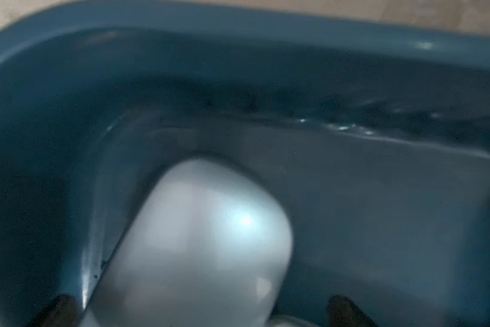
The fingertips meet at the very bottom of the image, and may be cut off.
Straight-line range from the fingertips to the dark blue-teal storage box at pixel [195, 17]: 0.08 m.
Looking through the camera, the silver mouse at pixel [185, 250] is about 0.10 m away.
